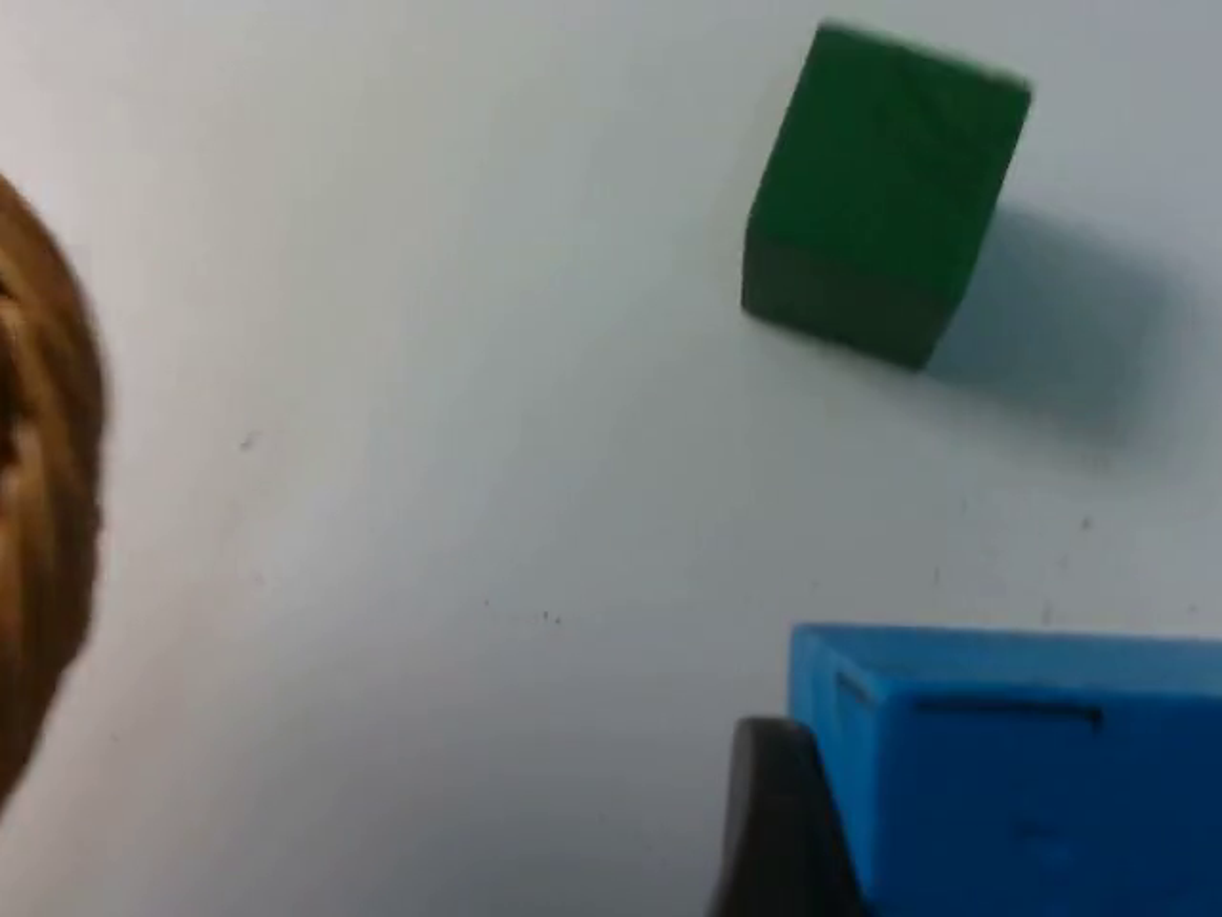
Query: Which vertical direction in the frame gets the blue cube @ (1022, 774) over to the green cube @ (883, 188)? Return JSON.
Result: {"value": "up"}
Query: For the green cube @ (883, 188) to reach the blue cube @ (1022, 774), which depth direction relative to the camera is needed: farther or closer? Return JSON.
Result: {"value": "closer"}
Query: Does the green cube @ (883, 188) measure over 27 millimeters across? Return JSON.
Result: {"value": true}
